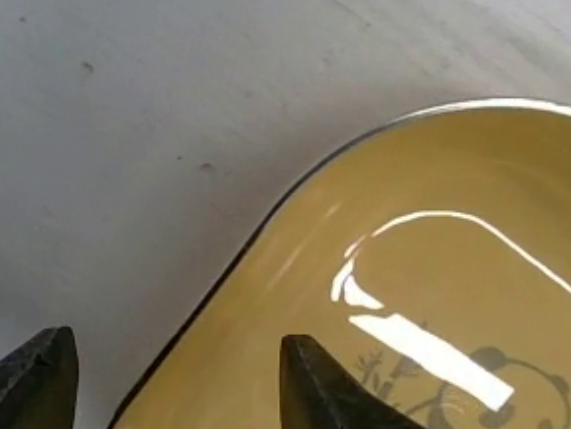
Operator: So how far away from us is the yellow panda plate at <512, 276> in this picture?
A: 26.5 cm B: 18.1 cm
Robot: B
Operator: Give the depth of the spot at <235, 300> relative to the camera.
A: 8.3 cm B: 18.0 cm
Robot: B
Operator: So how far away from us is the spot at <556, 270> in this picture?
A: 10.0 cm B: 32.7 cm C: 18.1 cm
Robot: C
